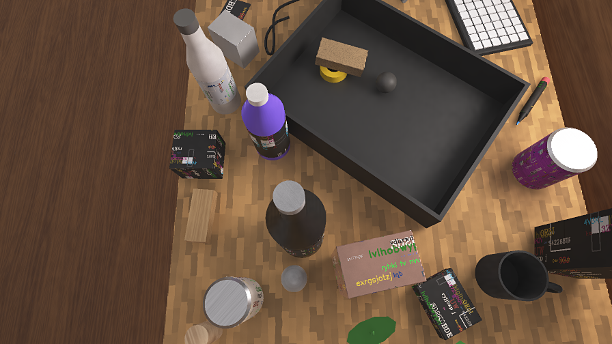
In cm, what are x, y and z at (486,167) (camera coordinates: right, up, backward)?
(33.2, 0.8, -63.8)

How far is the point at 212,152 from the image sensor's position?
1.952 feet

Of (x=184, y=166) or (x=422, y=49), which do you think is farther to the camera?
(x=422, y=49)

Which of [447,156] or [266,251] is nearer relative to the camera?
[266,251]

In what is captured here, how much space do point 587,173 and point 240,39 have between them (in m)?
0.72

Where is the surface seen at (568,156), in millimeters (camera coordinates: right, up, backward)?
(397, 23, -526)

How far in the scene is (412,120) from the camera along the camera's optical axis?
668 mm

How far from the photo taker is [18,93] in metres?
1.54

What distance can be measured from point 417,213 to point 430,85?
27.3 centimetres

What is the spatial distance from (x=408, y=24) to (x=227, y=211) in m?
0.49

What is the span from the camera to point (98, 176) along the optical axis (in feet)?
4.63

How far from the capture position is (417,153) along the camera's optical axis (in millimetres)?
647

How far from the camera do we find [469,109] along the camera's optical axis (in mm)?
671

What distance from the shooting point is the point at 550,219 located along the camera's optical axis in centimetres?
60.7

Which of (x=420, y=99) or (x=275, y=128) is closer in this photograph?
(x=275, y=128)

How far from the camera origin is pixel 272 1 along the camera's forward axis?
76.6 cm

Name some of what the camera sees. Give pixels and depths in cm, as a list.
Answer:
- ball [294, 278]: 54.9 cm
- mug [514, 276]: 57.7 cm
- box [197, 154]: 59.5 cm
- block [201, 216]: 60.1 cm

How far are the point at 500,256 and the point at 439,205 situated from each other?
11.7 cm
